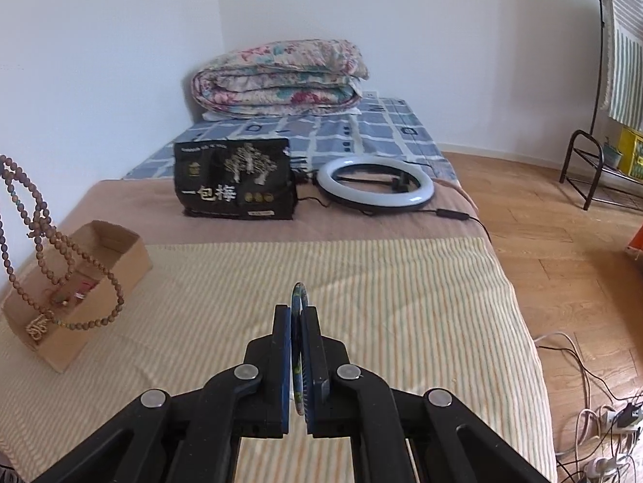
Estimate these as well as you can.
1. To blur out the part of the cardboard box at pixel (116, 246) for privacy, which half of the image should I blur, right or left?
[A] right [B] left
[B] left
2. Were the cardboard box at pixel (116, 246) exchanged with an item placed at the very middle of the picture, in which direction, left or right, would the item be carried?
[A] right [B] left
[B] left
